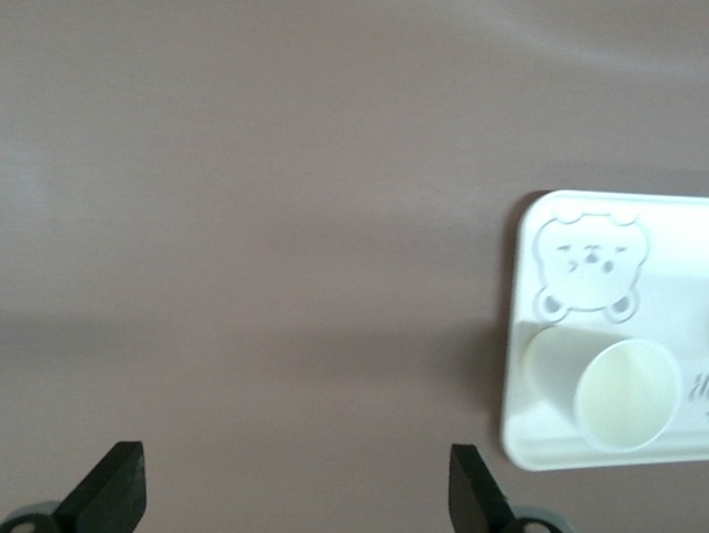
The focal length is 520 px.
Am I right that the point at 363,405 is closer to the camera than the point at 91,107, or not?
(A) No
(B) Yes
A
I'd like to know which is nearer the camera: the point at 236,221 or the point at 666,145.
(A) the point at 236,221
(B) the point at 666,145
A
Distance from camera to the cream tray at 539,446: does it exceed 97 centimetres?
(A) No
(B) Yes
A
Estimate how far the cream tray at 539,446 lies from the point at 666,145 in the physical scene.
(A) 37 centimetres
(B) 13 centimetres
(C) 18 centimetres
(D) 26 centimetres
D
From this vantage point, how far off is the point at 521,131?
(A) 23 centimetres
(B) 40 centimetres
B
What's the depth of the point at 616,366 in this frame?
(A) 35 centimetres
(B) 63 centimetres
A
how about the point at 348,378, is it farther than 30 centimetres from the camera
(A) No
(B) Yes
B
